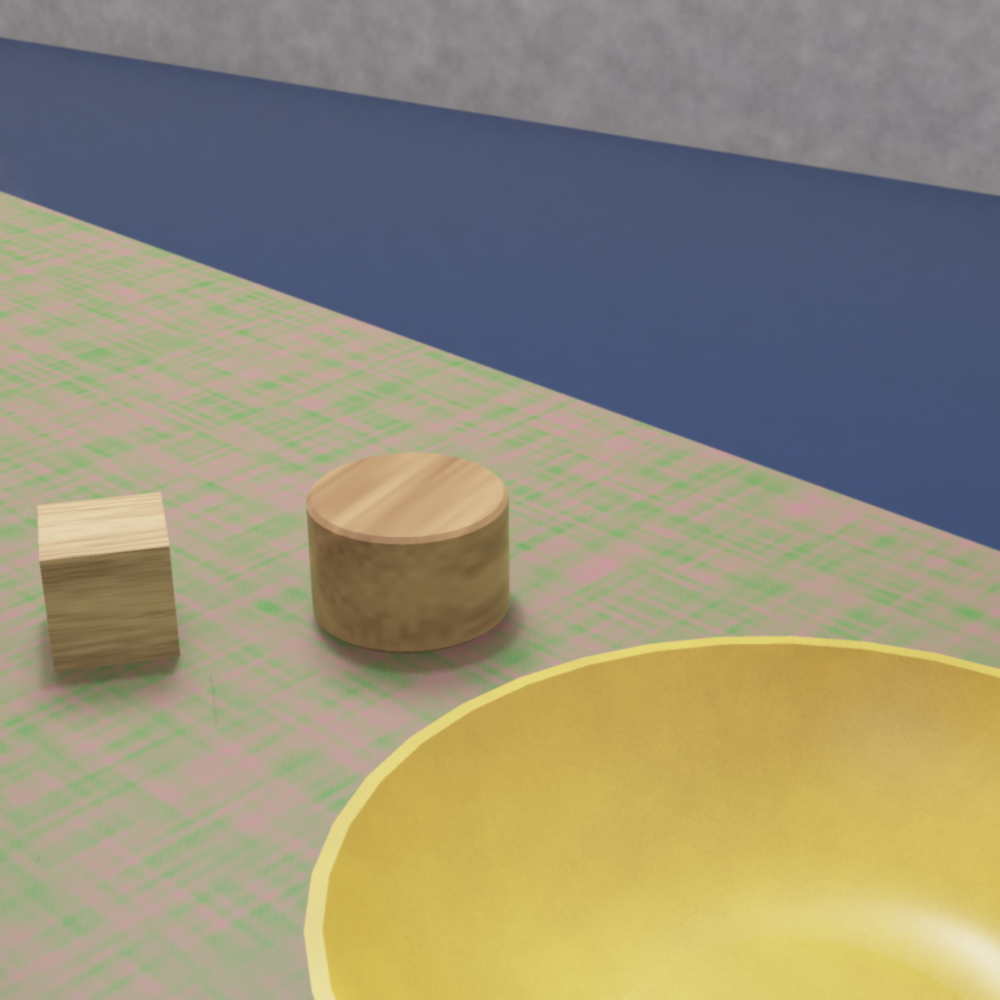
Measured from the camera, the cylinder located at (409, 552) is 46 cm away.
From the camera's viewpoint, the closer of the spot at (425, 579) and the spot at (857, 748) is the spot at (857, 748).
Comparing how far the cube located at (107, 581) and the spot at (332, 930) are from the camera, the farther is the cube located at (107, 581).
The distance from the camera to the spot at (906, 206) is 361 cm.
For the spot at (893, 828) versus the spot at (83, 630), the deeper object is the spot at (83, 630).
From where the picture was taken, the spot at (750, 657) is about 39 cm away.
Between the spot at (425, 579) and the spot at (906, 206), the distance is 330 cm.
